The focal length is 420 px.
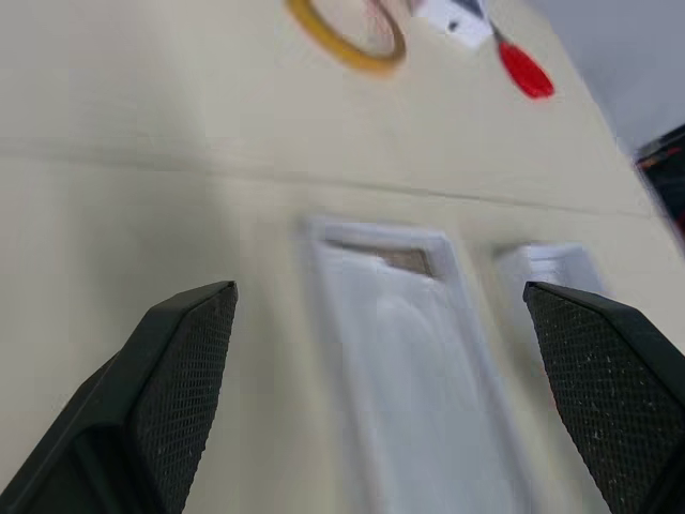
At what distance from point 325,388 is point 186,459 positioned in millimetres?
122

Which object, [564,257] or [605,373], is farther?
[564,257]

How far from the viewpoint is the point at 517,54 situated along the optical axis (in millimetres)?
522

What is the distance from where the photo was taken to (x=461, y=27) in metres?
0.44

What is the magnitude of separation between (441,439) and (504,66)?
461mm

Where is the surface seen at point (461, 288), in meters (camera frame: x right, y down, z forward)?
(0.077, 0.019, 0.274)

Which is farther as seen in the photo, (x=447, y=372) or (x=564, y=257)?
(x=564, y=257)

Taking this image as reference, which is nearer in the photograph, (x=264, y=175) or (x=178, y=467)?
(x=178, y=467)

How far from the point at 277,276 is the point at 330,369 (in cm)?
5.0

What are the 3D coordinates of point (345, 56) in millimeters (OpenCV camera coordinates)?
(2, -151, 313)

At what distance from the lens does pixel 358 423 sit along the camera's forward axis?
18.9 cm

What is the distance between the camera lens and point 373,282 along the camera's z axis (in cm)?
23.4

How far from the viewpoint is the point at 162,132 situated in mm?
203

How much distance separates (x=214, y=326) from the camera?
0.09 metres

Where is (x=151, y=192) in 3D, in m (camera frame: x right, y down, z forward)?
(-0.085, -0.030, 0.186)

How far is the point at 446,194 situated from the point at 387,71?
4.62 inches

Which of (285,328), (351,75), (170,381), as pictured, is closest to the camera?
(170,381)

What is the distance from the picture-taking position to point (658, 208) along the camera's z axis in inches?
24.48

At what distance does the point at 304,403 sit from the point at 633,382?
0.14 meters

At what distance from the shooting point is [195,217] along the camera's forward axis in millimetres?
192

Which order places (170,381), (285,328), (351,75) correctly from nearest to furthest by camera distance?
(170,381), (285,328), (351,75)

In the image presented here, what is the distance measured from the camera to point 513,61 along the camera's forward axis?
0.51 meters

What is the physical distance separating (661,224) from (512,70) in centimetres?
32.6
